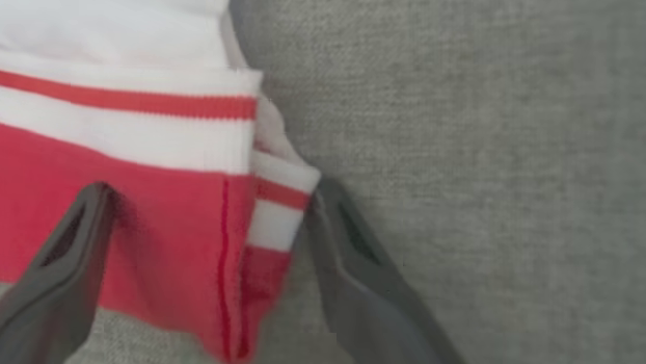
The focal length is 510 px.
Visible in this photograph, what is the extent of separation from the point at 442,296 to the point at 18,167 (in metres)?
0.096

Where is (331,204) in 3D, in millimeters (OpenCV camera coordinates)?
(1, 4, 95)

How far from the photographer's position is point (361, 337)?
0.083 meters

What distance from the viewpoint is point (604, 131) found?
88 mm

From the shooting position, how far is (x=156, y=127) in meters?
0.098

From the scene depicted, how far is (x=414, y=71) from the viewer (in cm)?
9.8

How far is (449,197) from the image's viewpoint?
9.5 centimetres

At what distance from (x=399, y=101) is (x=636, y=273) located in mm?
43

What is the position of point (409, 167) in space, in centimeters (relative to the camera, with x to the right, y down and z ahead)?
(1.5, -0.3, 9.7)

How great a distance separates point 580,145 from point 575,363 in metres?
0.033

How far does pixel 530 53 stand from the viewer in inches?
3.61

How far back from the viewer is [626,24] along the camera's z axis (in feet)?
0.287

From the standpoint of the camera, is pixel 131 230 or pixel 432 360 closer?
pixel 432 360

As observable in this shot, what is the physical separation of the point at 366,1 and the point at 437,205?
41mm

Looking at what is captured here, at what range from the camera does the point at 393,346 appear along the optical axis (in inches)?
3.01

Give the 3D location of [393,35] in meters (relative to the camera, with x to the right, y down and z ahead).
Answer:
(0.013, -0.027, 0.099)

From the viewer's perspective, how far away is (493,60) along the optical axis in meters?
0.093

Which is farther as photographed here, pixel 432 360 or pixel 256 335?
pixel 256 335

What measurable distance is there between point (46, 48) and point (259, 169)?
6.0 centimetres

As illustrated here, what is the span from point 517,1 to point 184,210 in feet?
0.228
